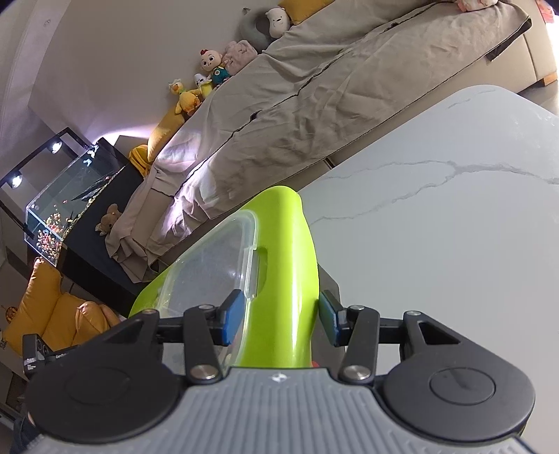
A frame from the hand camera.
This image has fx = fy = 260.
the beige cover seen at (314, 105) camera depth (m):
0.85
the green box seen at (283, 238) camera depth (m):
0.15
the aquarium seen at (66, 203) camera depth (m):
1.37
